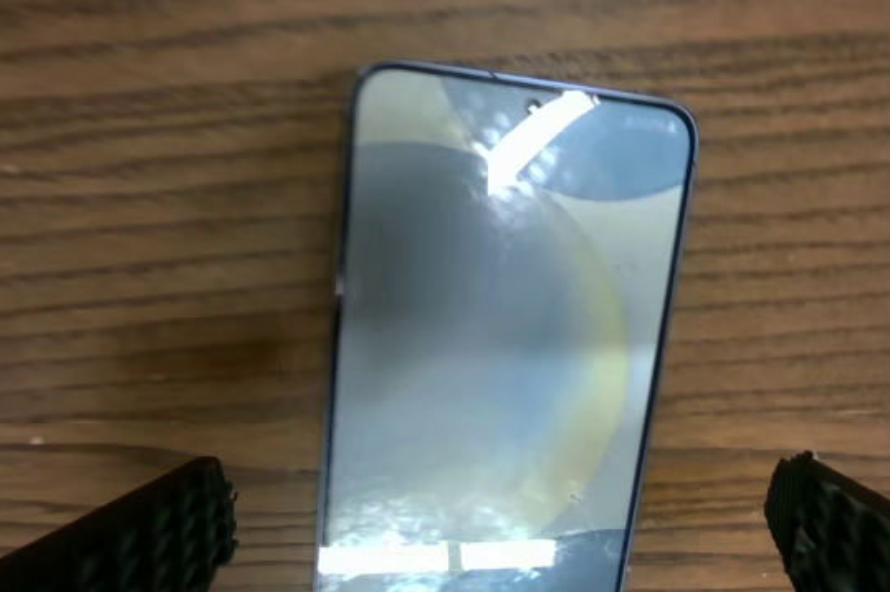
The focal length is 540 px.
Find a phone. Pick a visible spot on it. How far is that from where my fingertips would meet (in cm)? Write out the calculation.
Where the fingertips would meet: pixel (484, 488), depth ~ 9.5 cm
Phone: pixel (518, 179), depth ~ 11.4 cm
Forward = object depth - fingertip depth = 11.4 - 9.5 = 1.9 cm
Right of the fingertips ~ 0.7 cm
Down from the fingertips ~ -5.9 cm
Total distance = sqrt(forward**2 + right**2 + down**2) = sqrt(1.9**2 + 0.7**2 + (-5.9)**2) = 6.2 cm
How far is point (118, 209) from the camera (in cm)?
11.3
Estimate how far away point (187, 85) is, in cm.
11.1
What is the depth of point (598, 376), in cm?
12.4
